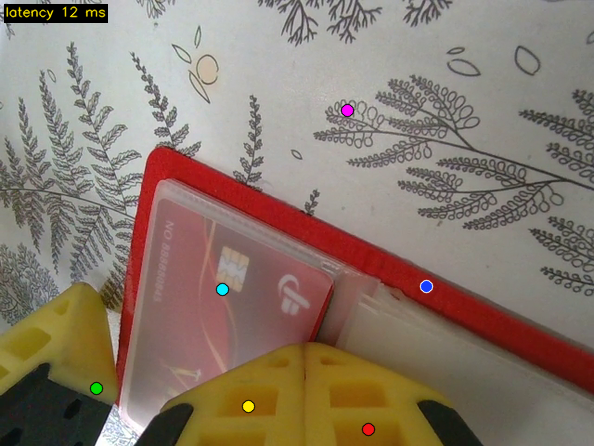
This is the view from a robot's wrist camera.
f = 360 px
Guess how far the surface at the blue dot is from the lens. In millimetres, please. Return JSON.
{"answer_mm": 79}
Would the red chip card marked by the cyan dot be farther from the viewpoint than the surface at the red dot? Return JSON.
{"answer": true}
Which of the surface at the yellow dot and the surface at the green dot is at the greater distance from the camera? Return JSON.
{"answer": "surface at the green dot"}
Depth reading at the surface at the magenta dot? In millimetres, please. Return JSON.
{"answer_mm": 80}
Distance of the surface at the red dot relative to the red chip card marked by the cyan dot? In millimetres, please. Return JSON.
{"answer_mm": 55}
